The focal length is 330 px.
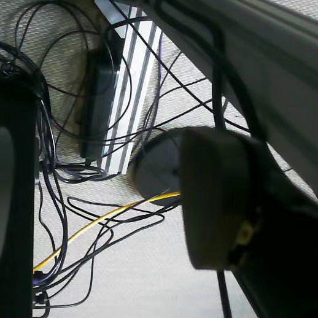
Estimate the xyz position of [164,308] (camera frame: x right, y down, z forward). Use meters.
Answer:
(0.019, 0.586, 1.307)

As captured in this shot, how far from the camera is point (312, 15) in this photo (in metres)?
0.763

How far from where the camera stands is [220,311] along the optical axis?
1.404 m

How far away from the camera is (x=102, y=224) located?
90.7cm

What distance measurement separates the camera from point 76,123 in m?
0.688

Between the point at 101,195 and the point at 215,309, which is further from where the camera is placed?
the point at 215,309

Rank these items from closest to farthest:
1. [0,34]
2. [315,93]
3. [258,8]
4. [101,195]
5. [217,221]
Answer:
[217,221]
[315,93]
[258,8]
[0,34]
[101,195]

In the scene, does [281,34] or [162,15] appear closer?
[281,34]

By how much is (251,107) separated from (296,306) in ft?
0.536

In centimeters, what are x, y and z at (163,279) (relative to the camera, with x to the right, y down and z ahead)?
(1.0, 43.0, 119.3)

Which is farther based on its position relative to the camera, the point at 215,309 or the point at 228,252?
the point at 215,309

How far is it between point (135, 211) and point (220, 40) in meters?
0.706

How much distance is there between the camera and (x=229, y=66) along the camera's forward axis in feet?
0.742

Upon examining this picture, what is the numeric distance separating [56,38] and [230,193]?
603 mm

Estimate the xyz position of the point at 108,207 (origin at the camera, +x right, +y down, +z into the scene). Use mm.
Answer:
(-136, 130, 873)

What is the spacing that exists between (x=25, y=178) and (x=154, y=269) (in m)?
0.860

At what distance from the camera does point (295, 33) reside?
216mm

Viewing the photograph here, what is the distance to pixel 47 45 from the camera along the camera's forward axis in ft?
1.974

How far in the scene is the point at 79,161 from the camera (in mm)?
738

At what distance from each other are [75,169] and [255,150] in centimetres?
68.0

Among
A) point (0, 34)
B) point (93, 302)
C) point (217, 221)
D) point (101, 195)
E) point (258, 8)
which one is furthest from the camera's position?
point (93, 302)

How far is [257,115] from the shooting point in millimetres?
223

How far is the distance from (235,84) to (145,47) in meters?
0.421
